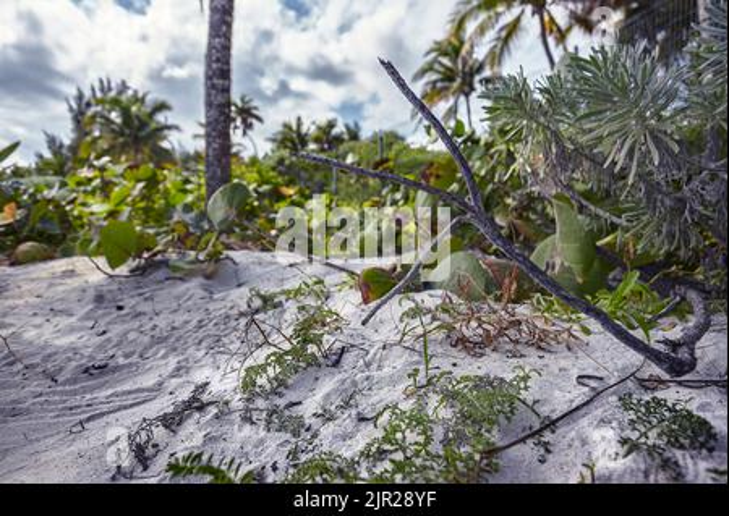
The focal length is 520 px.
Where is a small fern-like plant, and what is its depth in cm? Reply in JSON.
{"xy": [209, 469], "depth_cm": 58.9}
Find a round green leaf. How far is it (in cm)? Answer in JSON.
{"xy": [227, 204], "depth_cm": 177.6}
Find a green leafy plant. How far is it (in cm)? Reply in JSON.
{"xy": [430, 434], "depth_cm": 68.9}
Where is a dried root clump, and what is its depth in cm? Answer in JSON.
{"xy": [486, 325], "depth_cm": 98.0}
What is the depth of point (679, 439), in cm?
57.9
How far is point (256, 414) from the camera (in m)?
0.828
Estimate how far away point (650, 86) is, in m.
0.690
